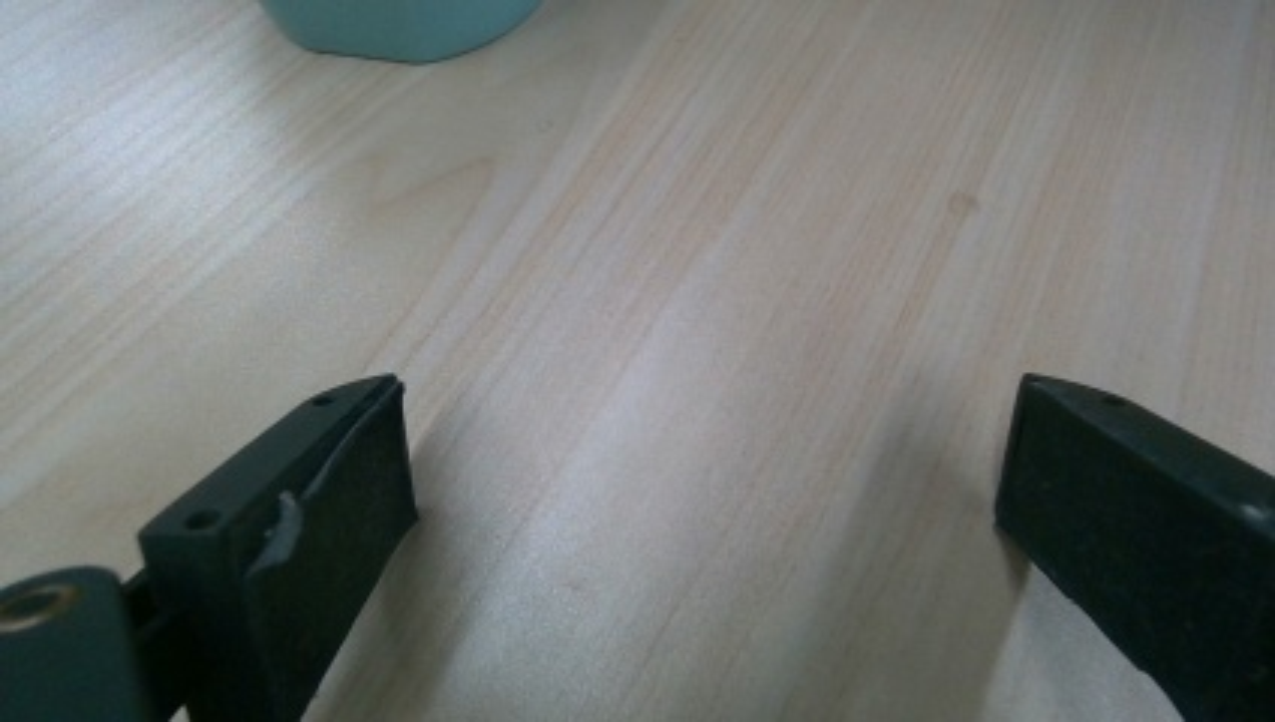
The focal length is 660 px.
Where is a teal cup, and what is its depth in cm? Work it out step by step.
Position in the image: (368, 37)
Opposite edges: (284, 31), (506, 31)
Size in the image = 506 − 284 = 222 px
Real size ≈ 4.9 cm
Distance from the camera = focal length × real size ÷ size in the image = 660 × 4.9 ÷ 222 = 14.6 cm
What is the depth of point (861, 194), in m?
0.129
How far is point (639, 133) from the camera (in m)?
0.136
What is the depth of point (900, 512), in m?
0.099
